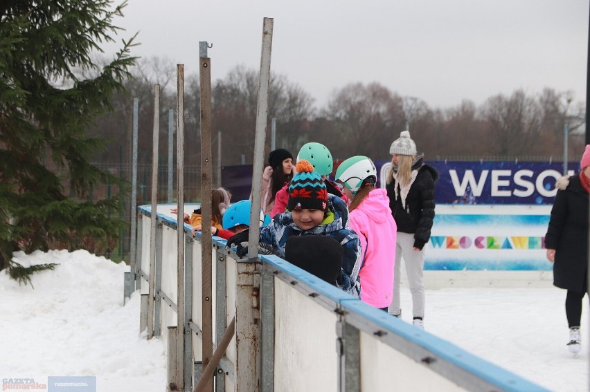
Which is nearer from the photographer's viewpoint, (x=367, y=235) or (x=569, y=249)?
(x=367, y=235)

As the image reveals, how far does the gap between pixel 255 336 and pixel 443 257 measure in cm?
1496

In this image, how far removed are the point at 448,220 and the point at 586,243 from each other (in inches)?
391

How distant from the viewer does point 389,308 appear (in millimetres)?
13806

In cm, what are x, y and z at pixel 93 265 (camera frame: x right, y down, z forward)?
(-298, 103, 2053)

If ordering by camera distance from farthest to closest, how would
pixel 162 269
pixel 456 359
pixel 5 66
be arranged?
pixel 5 66 → pixel 162 269 → pixel 456 359

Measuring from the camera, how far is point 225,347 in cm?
715

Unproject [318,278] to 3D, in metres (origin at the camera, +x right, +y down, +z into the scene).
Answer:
(0.08, 0.28, 4.60)

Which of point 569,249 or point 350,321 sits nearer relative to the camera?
point 350,321

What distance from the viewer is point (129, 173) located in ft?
79.9

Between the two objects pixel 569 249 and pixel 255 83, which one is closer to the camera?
pixel 569 249

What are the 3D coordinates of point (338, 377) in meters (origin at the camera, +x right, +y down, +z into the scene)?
(0.12, 0.51, 3.86)

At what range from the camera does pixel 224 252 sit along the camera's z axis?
7854 millimetres

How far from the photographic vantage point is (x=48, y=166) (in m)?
21.9

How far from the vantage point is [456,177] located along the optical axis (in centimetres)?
2135

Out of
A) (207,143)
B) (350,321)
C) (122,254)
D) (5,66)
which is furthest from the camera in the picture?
(122,254)

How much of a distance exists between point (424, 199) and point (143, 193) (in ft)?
42.4

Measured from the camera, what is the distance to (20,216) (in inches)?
773

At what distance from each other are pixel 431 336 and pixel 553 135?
53560 mm

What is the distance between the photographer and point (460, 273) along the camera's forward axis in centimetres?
2079

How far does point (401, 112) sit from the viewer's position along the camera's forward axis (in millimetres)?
65294

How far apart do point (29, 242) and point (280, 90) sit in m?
27.3

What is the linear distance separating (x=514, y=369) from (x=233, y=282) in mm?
4581
